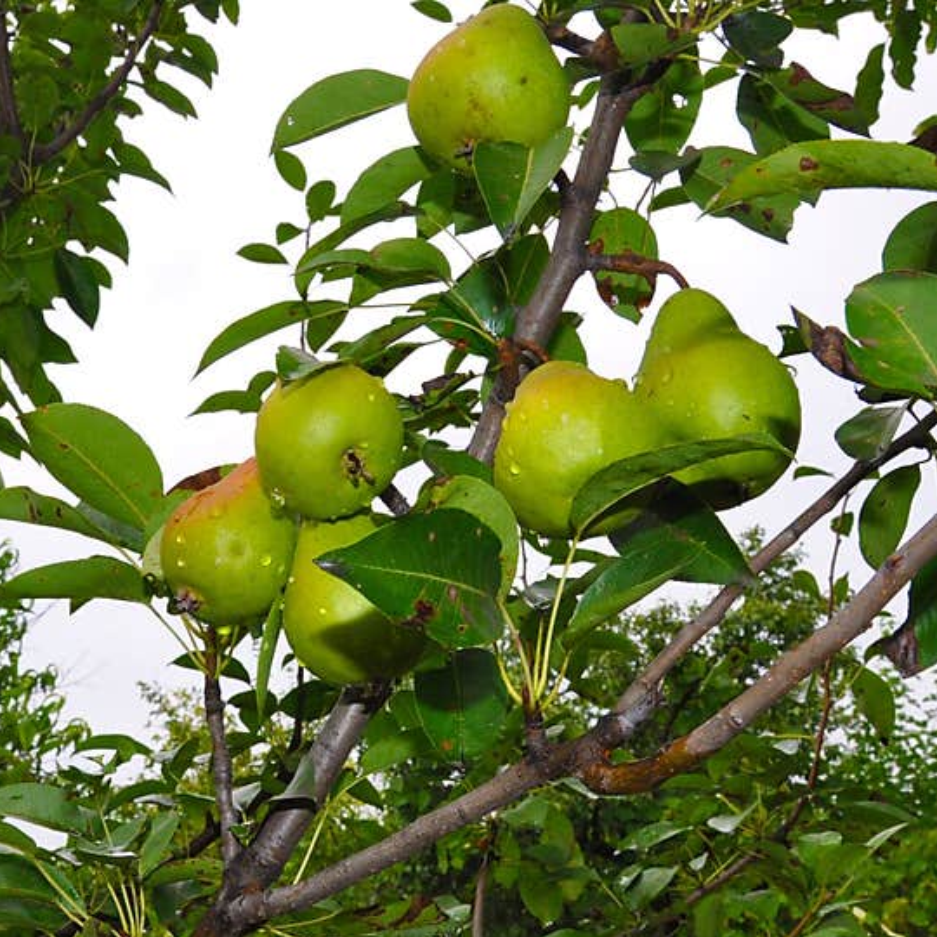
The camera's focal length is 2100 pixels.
For the log: distance between the green leaf at (840, 170) and the ripening pear at (719, 396)? A rough figure will do. 0.09 m
Which is closer to where the photo was taken from, the slender twig at (219, 748) or the green leaf at (840, 170)? the green leaf
Please report the distance between the lens and the ripening pear at (719, 396). A rough figure will do. 0.77 m
Camera-to-cluster of pear at (299, 528) range? A rough figure will do. 0.83 m
The thick woody branch at (561, 255) — depth? A rough figure will do. 0.85 m
Looking at this photo, what's the depth of point (457, 703)? A rough figure will do. 0.86 m
what is distance of point (502, 44) to the camera
A rough figure will do. 0.83 m
